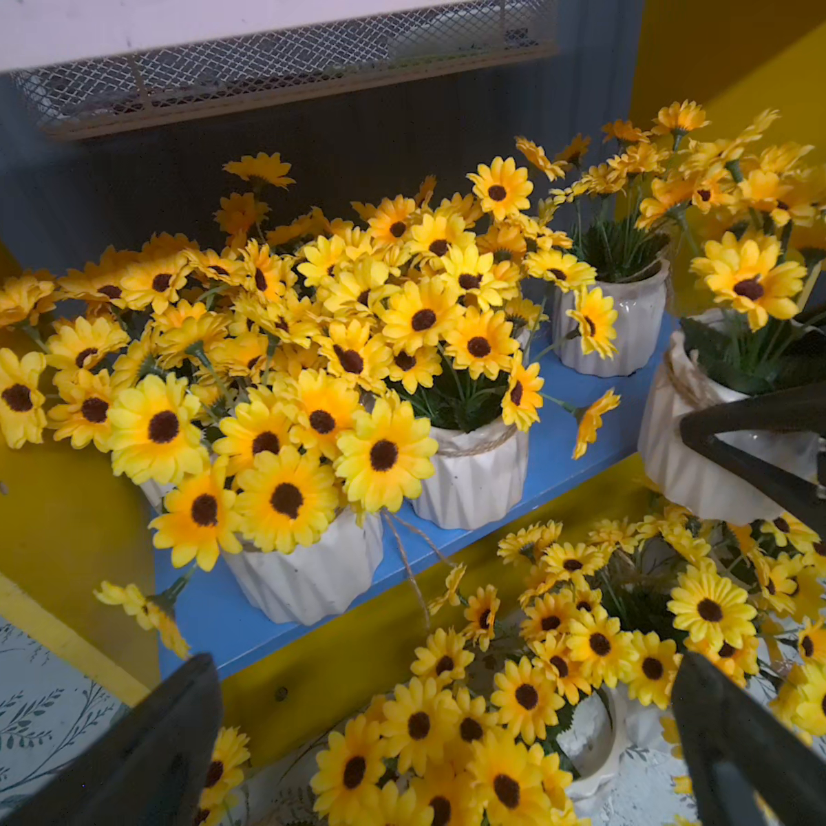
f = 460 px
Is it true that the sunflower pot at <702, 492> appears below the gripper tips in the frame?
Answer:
no
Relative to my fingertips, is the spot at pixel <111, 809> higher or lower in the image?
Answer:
lower
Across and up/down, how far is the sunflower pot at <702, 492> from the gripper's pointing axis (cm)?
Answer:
right 13.8, then down 5.9
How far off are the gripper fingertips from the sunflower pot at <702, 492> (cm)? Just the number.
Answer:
20.5
